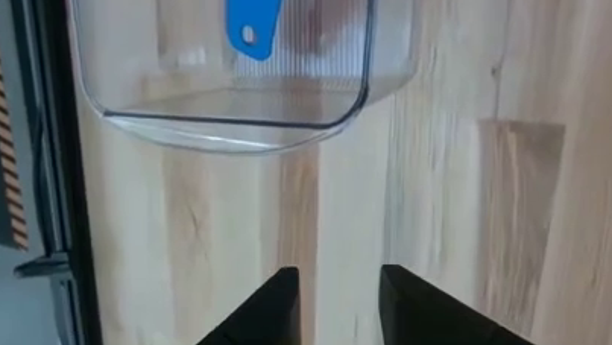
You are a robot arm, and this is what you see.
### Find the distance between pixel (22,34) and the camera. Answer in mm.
397 mm

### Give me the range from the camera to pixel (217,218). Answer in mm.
355 mm

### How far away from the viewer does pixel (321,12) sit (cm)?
29.0 cm

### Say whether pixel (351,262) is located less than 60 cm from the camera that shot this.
yes

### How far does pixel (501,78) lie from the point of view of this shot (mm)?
251 mm

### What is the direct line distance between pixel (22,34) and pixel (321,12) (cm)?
26.3 cm

